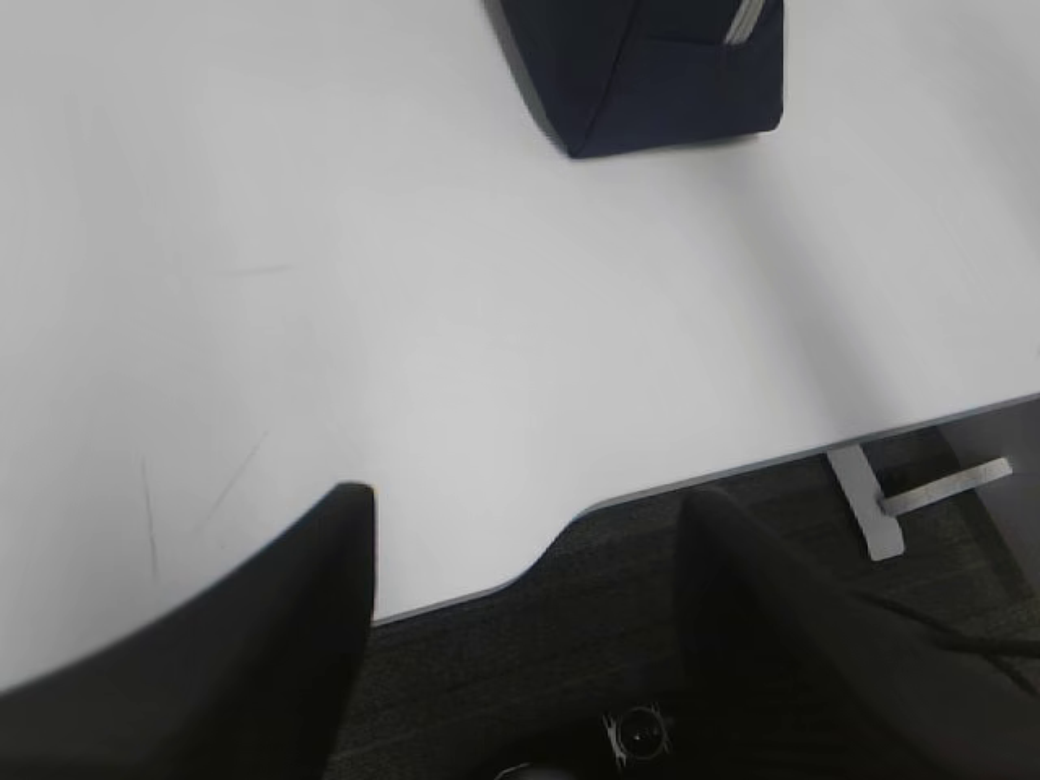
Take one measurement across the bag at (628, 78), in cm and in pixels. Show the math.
Actual span ≈ 14.2 cm
Endpoints: (532, 78), (782, 78)
Span in the image = 782 - 532 = 250 px
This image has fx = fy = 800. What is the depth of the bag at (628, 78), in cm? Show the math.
Distance from the camera = focal length · actual span / span in the image = 800 · 14.2 / 250 = 45.4 cm
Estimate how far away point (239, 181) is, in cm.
42.4
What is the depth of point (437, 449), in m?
0.373
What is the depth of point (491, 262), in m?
0.427
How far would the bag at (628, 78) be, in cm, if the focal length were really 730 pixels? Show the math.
Distance from the camera = focal length · actual span / span in the image = 730 · 14.2 / 250 = 41.5 cm
